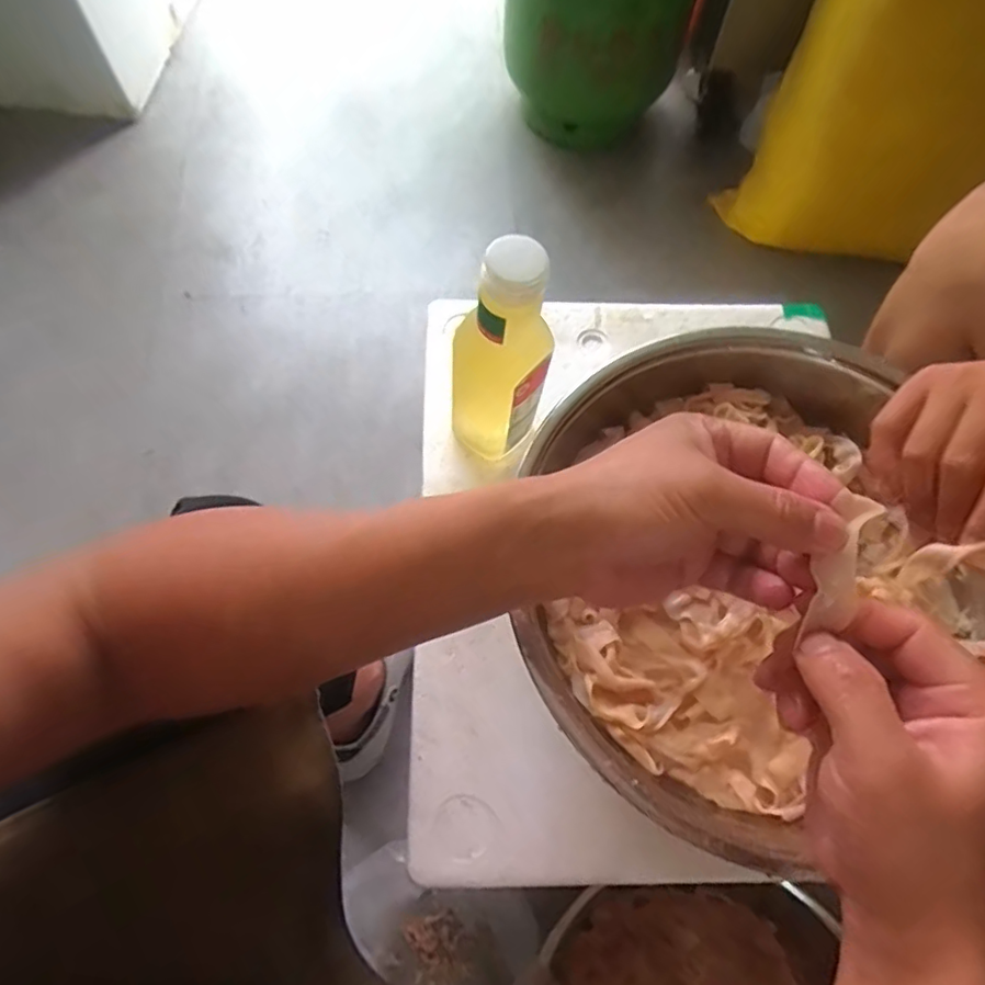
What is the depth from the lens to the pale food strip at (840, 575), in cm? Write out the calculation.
Opposite edges: (842, 490), (797, 644)
Physical span across the view: about 6.5 cm
Span in pixels = sqrt((842 - 797)^2 + (644 - 490)^2) = 160 px
Focal length: about 630 px
Depth = focal length * physical span / span in pixels = 630 * 6.5 / 160 = 25.6 cm
